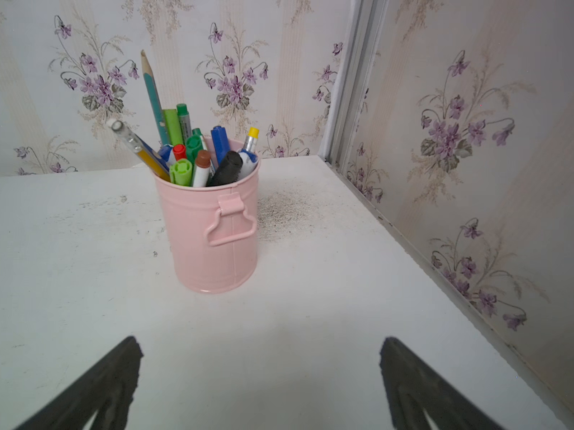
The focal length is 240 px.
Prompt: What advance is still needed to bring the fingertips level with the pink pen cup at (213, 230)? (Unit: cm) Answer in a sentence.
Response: Along where the gripper points, the separation between its tips and the pink pen cup at (213, 230) is 11.2 cm.

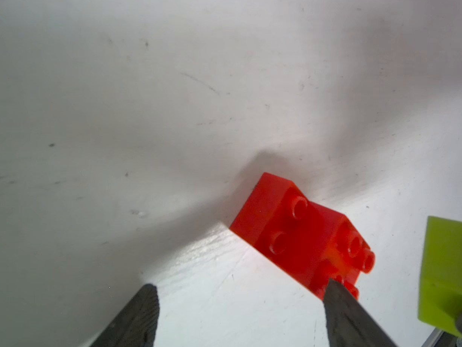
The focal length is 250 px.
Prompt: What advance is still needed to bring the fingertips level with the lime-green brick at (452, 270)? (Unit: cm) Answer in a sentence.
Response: Along where the gripper points, the separation between its tips and the lime-green brick at (452, 270) is 1.1 cm.

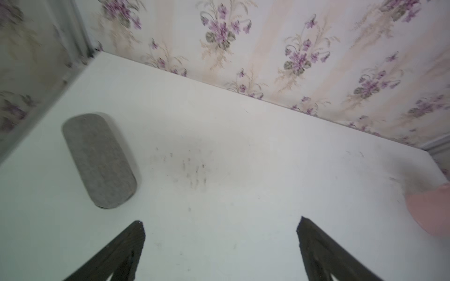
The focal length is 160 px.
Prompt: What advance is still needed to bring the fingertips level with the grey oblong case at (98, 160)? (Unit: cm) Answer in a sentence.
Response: Along where the gripper points, the separation between its tips and the grey oblong case at (98, 160) is 14.5 cm.

